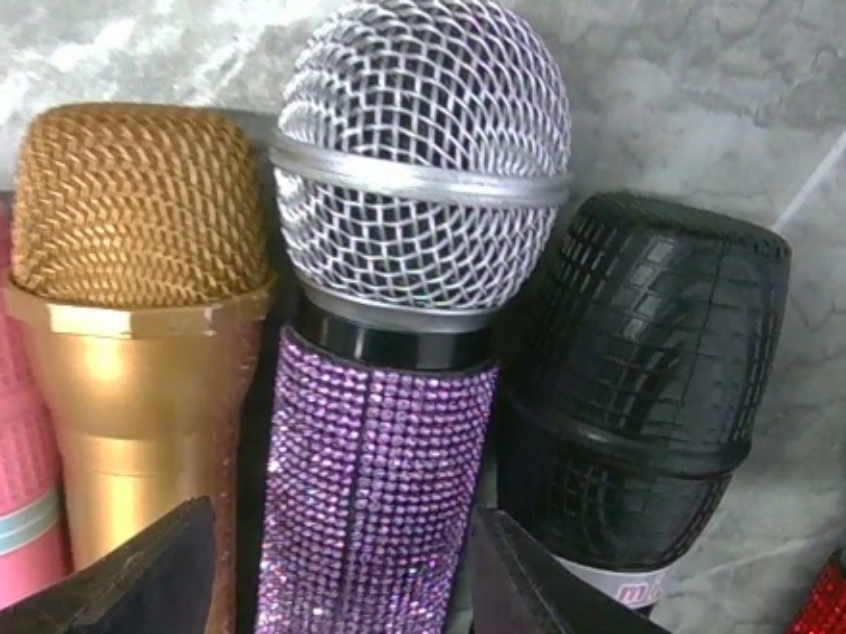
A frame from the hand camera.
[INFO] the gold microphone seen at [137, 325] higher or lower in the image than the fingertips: Higher
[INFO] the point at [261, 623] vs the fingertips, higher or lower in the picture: Lower
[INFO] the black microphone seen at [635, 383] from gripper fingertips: 5.7 cm
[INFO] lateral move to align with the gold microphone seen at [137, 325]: Left: 3.3 cm
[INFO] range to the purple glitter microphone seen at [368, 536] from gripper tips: 0.7 cm
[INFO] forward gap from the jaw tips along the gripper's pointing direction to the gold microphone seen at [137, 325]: 1.9 cm
